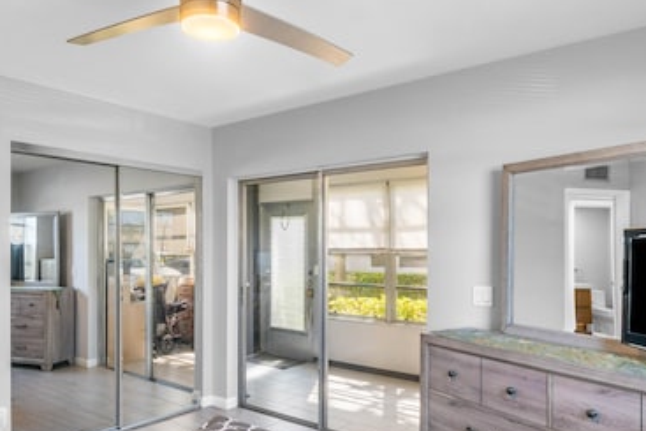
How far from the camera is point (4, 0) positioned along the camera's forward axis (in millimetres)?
2226

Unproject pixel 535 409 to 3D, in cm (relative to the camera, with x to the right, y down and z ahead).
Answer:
(96, 88, 224)

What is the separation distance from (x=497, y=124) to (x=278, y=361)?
2790 millimetres

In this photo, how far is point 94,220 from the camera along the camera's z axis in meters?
3.94

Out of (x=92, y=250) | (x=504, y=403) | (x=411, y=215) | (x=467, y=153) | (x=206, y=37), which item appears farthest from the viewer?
(x=411, y=215)

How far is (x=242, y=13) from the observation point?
1.79 m

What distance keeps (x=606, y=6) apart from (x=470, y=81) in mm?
900

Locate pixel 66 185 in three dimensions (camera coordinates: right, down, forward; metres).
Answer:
(-1.96, -0.22, 3.72)

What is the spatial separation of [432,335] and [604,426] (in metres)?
0.94

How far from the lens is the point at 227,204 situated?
446cm

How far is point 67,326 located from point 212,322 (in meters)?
1.20

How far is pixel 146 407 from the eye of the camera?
4.09m

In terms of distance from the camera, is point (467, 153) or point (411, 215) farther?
point (411, 215)

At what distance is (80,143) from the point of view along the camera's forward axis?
3.59m

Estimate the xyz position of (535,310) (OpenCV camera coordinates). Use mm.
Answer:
(1196, 541, 2813)

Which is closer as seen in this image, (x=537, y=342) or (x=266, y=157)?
(x=537, y=342)

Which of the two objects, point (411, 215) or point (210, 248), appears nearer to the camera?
point (210, 248)

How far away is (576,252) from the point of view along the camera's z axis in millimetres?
2691

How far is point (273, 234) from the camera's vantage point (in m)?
4.48

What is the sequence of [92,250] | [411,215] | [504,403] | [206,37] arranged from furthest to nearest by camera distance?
[411,215], [92,250], [504,403], [206,37]

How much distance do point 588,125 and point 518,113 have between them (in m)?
0.39

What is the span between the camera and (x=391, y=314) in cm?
539

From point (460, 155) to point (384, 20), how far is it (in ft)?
3.58
